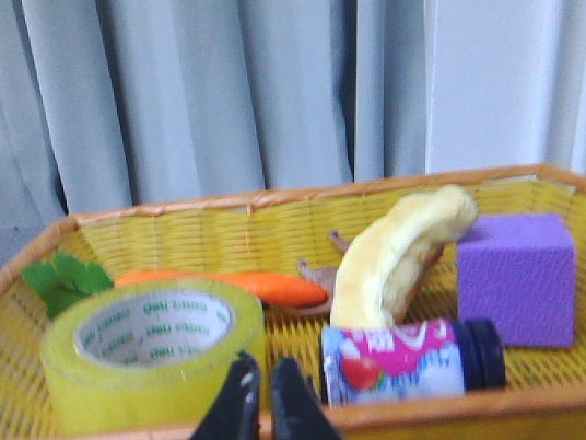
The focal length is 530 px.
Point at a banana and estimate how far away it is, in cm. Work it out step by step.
Location: (383, 267)
Edges: (363, 231), (423, 276)
Apparent span = sqrt((423 - 363)^2 + (276 - 231)^2) = 75 px
Physical span ≈ 4.9 cm
Depth = focal length * physical span / apparent span = 530 * 4.9 / 75 = 34.6 cm
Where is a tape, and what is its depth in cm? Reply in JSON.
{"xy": [138, 356], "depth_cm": 32.0}
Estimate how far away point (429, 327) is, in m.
0.250
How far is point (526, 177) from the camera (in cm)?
43.9
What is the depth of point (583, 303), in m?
0.345
